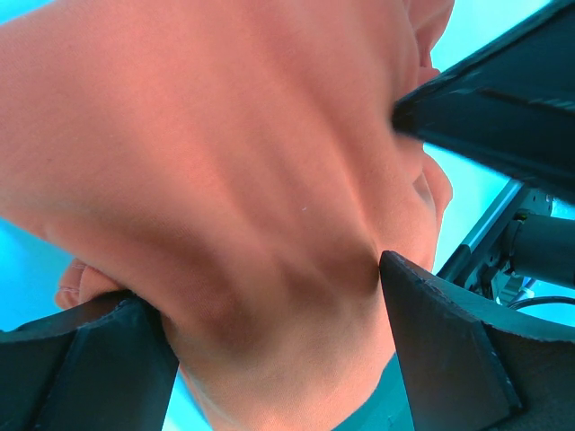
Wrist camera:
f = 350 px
- pixel column 512, row 97 camera depth (millimetres): 109
- nearer to lens (pixel column 161, row 393 / pixel column 460, row 199): pixel column 161, row 393
- closer one (pixel column 434, row 55, pixel column 360, row 87): pixel column 360, row 87
- pixel column 208, row 258 z-depth (millimetres): 104
